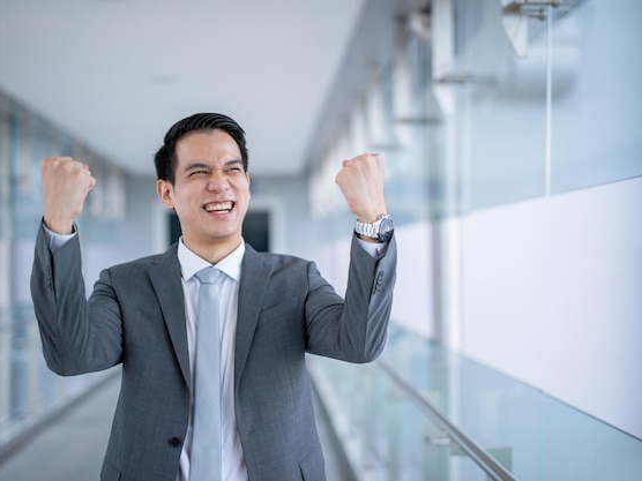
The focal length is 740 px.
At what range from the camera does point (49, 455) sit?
240 inches

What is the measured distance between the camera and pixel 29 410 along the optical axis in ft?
22.2

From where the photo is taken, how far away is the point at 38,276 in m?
1.30

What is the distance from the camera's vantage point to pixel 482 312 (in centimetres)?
276

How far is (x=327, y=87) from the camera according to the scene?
6.77 meters

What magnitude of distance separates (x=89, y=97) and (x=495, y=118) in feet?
17.9

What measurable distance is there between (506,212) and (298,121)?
20.7ft

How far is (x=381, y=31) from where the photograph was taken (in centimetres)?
462

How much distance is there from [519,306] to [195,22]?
3.30m

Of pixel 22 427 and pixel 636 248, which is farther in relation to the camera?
pixel 22 427

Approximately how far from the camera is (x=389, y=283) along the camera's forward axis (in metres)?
1.33

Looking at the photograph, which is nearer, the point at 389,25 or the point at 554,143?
the point at 554,143

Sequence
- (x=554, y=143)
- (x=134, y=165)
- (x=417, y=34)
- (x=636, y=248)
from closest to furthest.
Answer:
(x=636, y=248) < (x=554, y=143) < (x=417, y=34) < (x=134, y=165)

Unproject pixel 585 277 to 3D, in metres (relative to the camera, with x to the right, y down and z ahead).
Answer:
(0.62, 0.09, 1.73)

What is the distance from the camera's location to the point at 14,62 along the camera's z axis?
5.74 m

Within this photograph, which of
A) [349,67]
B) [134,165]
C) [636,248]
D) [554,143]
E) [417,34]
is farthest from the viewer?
[134,165]

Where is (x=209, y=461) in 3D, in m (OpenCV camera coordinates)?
(-0.22, 0.44, 1.45)

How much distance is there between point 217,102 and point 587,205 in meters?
5.96

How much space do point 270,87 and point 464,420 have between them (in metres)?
4.75

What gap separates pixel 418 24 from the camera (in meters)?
3.83

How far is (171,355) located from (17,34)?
4237mm

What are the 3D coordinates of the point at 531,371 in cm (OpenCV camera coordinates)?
(60, 38, 212)

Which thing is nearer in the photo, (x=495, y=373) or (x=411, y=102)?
(x=495, y=373)
